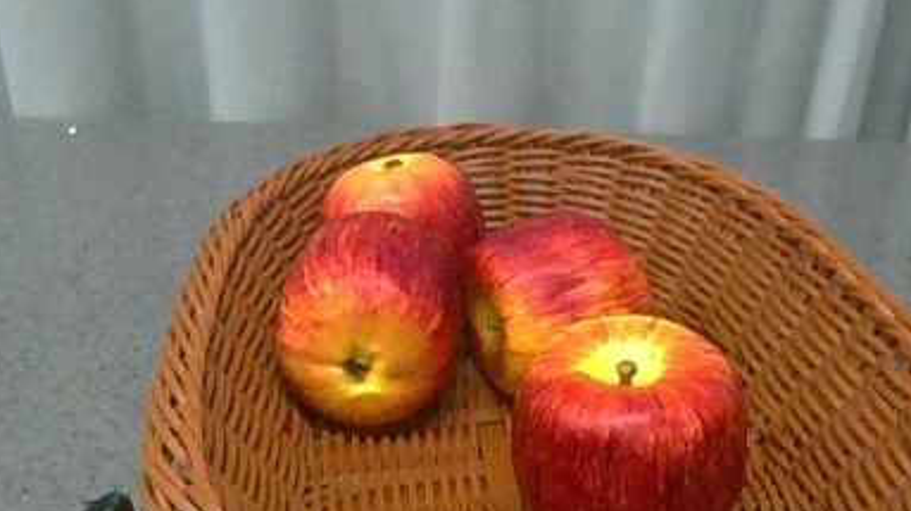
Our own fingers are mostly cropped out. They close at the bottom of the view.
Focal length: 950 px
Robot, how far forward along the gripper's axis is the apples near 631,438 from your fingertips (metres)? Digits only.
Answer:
0.117
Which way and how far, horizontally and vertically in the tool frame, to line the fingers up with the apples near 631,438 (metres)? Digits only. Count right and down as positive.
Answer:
[0.041, 0.081]
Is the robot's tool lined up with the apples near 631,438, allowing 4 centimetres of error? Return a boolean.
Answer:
False
